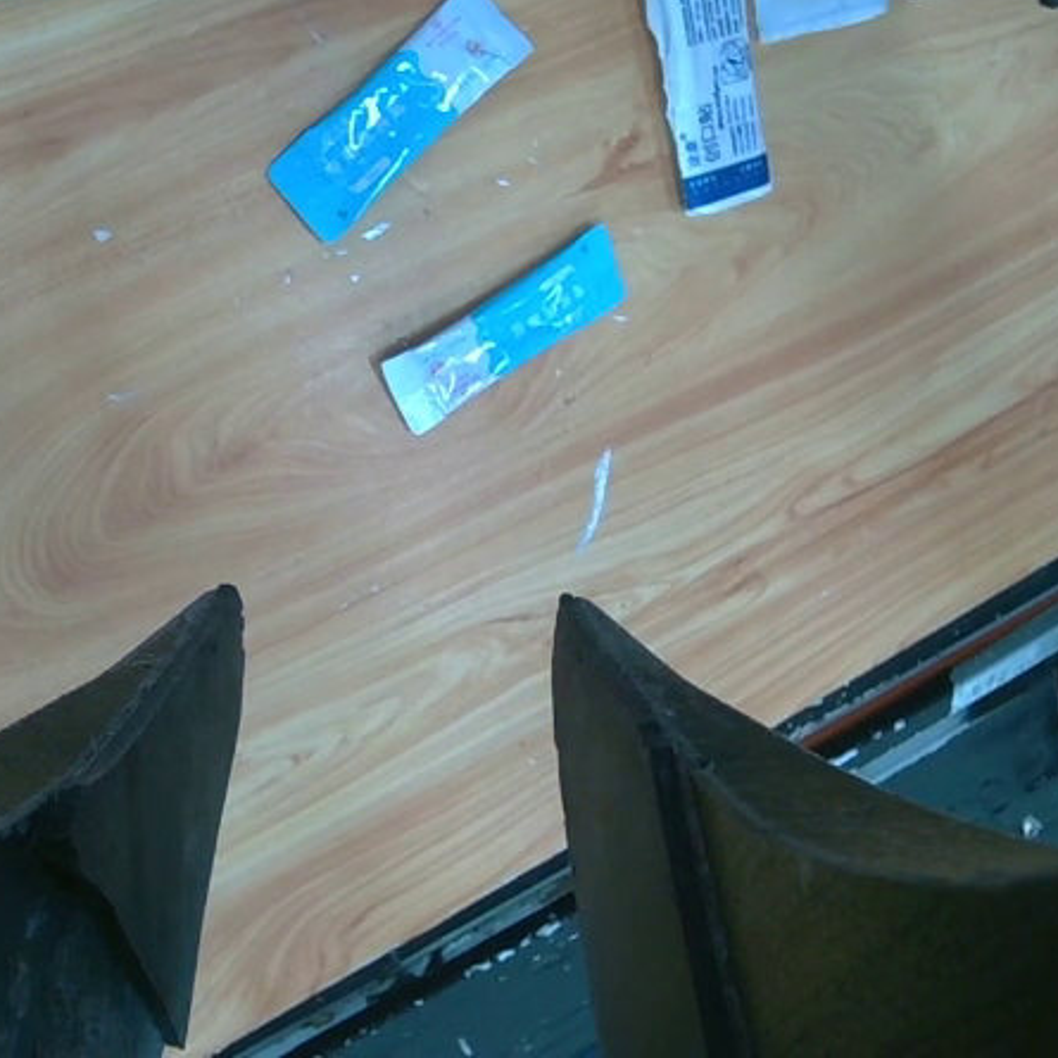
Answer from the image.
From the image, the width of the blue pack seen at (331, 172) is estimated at 2.2 cm.
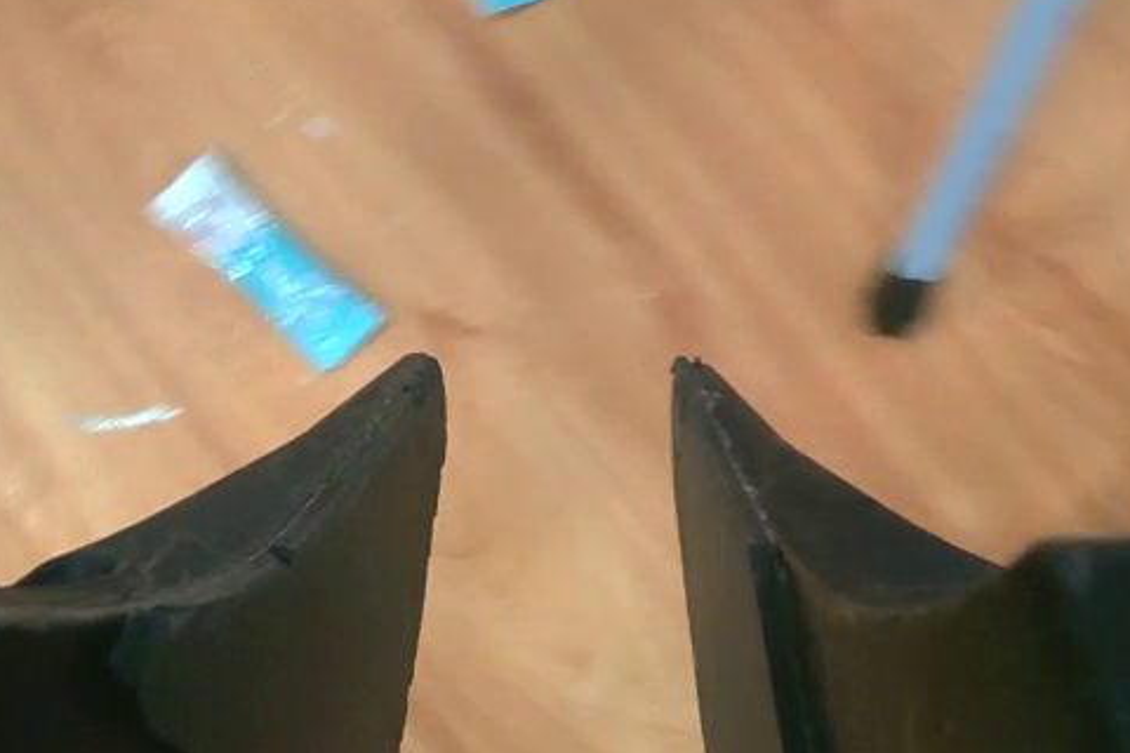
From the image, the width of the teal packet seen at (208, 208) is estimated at 2.3 cm.
